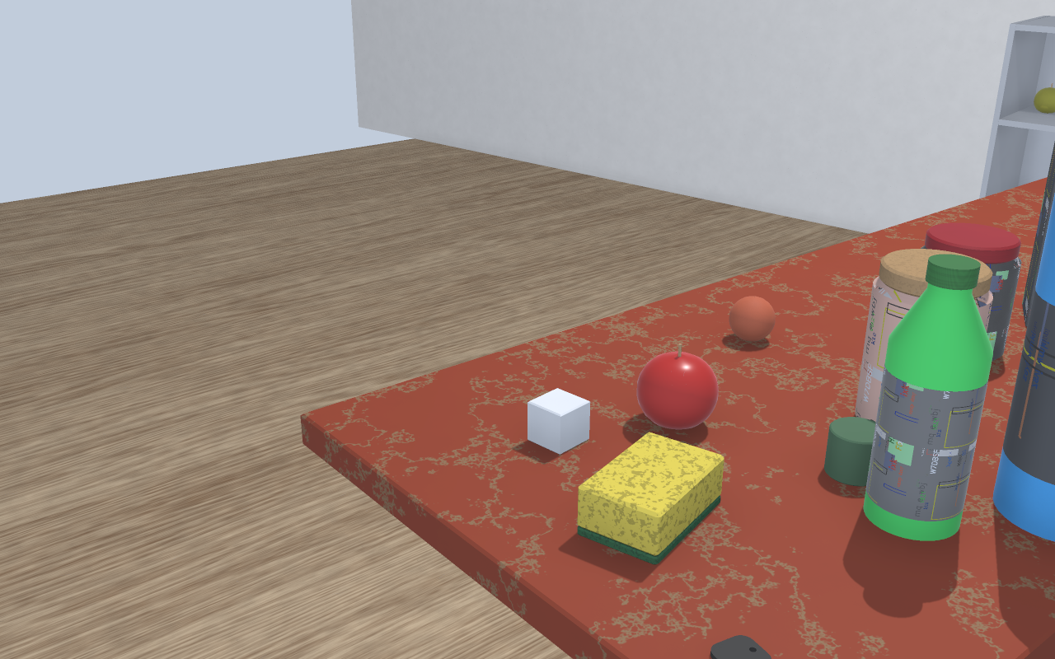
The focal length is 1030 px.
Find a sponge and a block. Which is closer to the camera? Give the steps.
Sponge: at (649, 497), depth ~ 65.0 cm
Block: at (558, 420), depth ~ 76.4 cm
Depths: 65.0 < 76.4
Closer to the camera: sponge
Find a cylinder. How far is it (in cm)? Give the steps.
Position in the image: (850, 450)
Edges: (843, 482), (853, 417)
Apparent size = sqrt((853 - 843)**2 + (482 - 417)**2) = 66 px
Physical size ~ 4.8 cm
Depth = focal length * physical size / apparent size = 1030 * 4.8 / 66 = 74.9 cm
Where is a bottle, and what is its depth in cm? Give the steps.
Position in the image: (930, 407)
Edges: (905, 537), (957, 255)
Apparent size = sqrt((957 - 905)**2 + (537 - 255)**2) = 287 px
Physical size ~ 18.7 cm
Depth = focal length * physical size / apparent size = 1030 * 18.7 / 287 = 67.1 cm
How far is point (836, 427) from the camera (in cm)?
74.2
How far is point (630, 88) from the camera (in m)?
4.769
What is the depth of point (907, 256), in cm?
78.5
